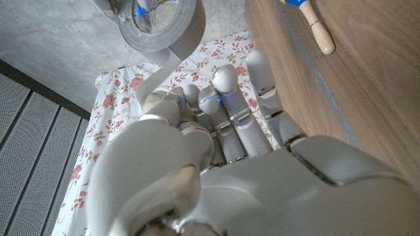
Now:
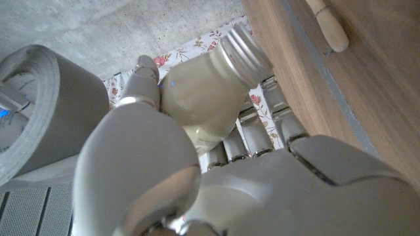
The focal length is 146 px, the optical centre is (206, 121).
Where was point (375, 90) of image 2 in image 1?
[352, 82]
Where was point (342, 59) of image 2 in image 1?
[329, 61]
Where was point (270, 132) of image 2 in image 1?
[264, 132]
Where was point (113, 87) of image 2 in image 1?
[116, 79]
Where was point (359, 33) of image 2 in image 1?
[342, 39]
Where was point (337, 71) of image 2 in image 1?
[325, 70]
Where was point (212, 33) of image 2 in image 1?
[216, 41]
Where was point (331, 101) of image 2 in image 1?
[320, 96]
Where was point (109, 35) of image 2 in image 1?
[118, 30]
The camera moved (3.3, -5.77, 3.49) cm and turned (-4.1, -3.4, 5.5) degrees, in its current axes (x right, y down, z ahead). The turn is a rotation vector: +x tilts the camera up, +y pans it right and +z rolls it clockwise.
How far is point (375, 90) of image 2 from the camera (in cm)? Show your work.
In image 1: (352, 82)
Lens distortion: small
Corrected for the turn = (352, 82) rotated by (4.1, 3.4, -5.5) degrees = (369, 52)
Disparity in y = 52 - 90 = -38 px
Pixels from centre = 52 - 121 = -69 px
Depth = (focal length * move down - pixels from centre * move ahead) / disparity = (146 * (-5.77) - (-69) * 3.49) / (-38) = (-842.42 - (-240.81)) / (-38) = -601.61 / (-38) = 15.8 cm
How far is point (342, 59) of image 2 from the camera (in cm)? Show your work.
In image 1: (329, 61)
Lens distortion: small, but non-square pixels can throw off triangulation
Depth: about 19.7 cm
